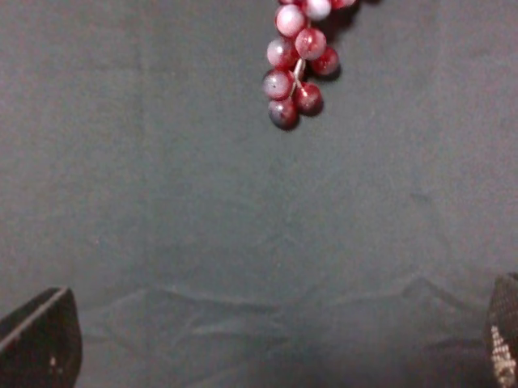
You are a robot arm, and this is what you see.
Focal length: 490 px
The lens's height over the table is 32.9 cm.
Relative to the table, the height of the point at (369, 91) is 0.0 cm.
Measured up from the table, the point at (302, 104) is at 1.7 cm.
